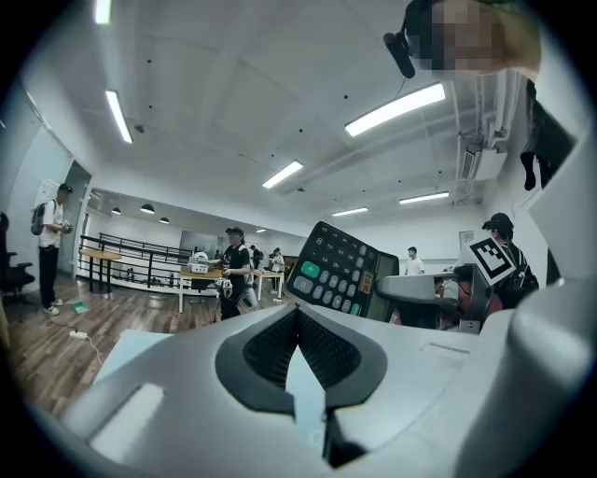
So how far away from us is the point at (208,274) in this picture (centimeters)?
The camera is separated from the point at (208,274) by 243 centimeters.
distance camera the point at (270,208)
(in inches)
The camera sees the point at (270,208) at a depth of 172 inches.
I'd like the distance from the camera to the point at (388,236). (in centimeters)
Seen from the camera, the point at (388,236) lies at a depth of 436 centimeters.
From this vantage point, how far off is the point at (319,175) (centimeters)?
The point at (319,175) has a depth from the camera of 349 centimeters.
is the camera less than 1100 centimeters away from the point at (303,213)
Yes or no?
yes
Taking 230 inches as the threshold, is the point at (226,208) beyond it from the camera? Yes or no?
no
